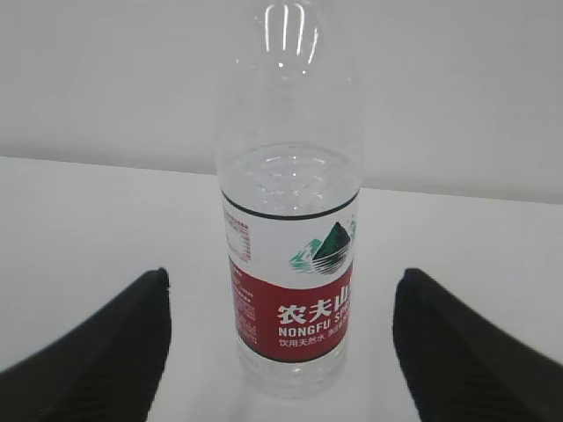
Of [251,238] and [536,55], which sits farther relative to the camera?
[536,55]

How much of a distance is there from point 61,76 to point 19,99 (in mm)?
64

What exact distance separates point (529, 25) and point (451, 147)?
11.4cm

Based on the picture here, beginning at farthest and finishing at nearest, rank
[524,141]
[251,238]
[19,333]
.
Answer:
[524,141] > [19,333] > [251,238]

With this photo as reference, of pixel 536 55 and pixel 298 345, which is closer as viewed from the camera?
pixel 298 345

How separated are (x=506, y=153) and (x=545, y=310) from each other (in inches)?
6.34

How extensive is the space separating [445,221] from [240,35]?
0.239m

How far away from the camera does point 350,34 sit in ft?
1.178

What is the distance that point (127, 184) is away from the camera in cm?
43.7

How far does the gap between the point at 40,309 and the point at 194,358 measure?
4.73 inches

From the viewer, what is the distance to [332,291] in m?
0.200

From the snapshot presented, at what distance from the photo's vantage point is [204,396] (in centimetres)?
24.1

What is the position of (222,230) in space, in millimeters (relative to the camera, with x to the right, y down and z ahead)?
(-52, 30, 369)

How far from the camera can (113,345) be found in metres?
0.082

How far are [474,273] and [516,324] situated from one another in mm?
48

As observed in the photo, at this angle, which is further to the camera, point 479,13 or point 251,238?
point 479,13

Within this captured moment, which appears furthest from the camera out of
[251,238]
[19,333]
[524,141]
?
[524,141]

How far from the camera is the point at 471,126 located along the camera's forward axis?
15.19 inches

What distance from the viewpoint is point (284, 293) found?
193 mm

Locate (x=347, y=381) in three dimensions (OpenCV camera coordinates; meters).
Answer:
(0.037, 0.106, 0.247)

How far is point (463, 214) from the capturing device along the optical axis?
37.9 centimetres

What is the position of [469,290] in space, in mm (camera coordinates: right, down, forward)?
(129, 66, 303)

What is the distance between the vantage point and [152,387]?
0.101 metres
